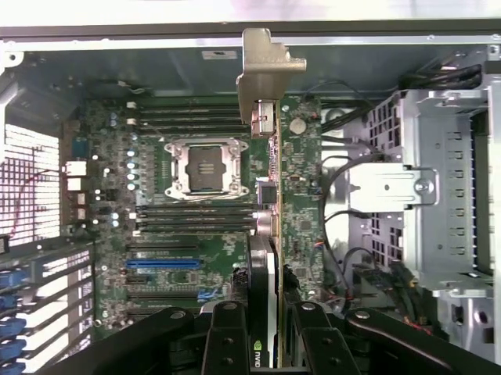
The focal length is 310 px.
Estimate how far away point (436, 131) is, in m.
0.300
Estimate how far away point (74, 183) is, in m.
0.357
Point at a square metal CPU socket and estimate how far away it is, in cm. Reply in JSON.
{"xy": [206, 163], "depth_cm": 38.2}
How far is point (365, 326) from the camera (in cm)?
9.5
